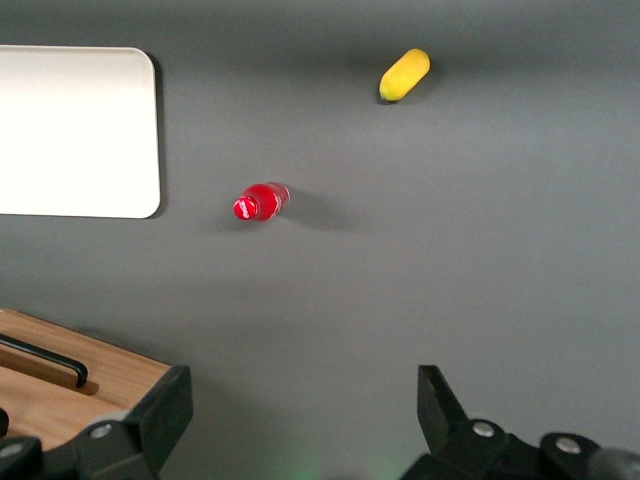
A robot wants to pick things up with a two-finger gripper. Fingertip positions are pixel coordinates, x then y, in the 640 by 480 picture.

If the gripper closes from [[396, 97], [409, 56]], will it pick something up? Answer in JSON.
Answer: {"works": false, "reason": "too_narrow"}

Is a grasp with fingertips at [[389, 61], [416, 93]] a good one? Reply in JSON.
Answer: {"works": true}

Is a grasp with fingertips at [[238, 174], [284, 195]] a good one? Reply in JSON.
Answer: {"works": false, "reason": "misses"}

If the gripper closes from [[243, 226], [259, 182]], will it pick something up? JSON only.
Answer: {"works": true}

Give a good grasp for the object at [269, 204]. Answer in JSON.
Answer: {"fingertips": [[244, 230], [262, 179]]}

